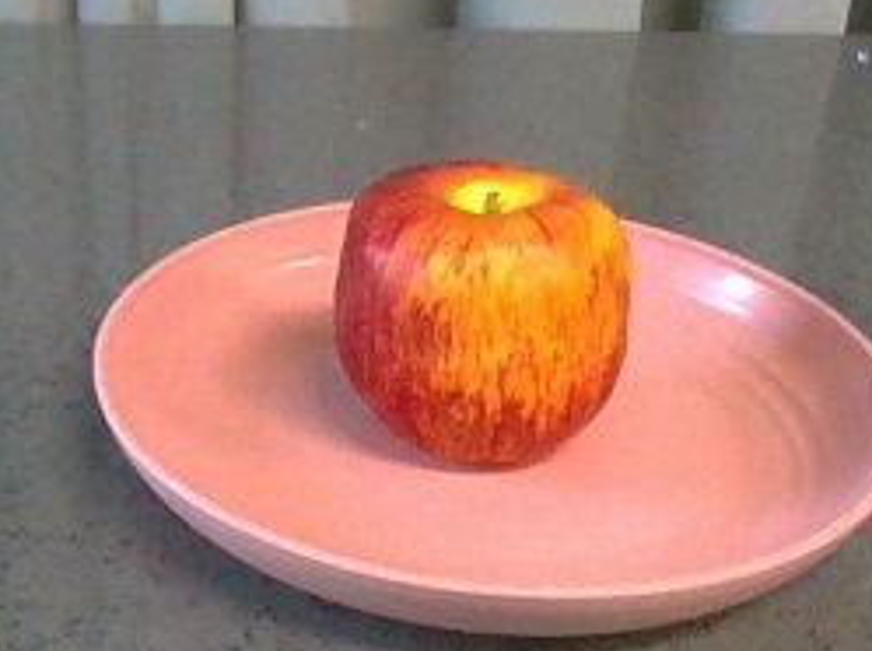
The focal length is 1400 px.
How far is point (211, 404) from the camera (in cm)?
36.1
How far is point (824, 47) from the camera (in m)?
0.700
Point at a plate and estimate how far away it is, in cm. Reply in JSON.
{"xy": [751, 470], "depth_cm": 33.8}
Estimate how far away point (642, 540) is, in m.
0.319
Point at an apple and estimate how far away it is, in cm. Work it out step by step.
Position in the image: (481, 313)
Edge pixels: (464, 465), (497, 162)
Size in pixels = √((497 − 464)² + (465 − 162)²) = 305 px
Real size ≈ 7.3 cm
Distance = focal length × real size ÷ size in pixels = 1400 × 7.3 ÷ 305 = 33.5 cm
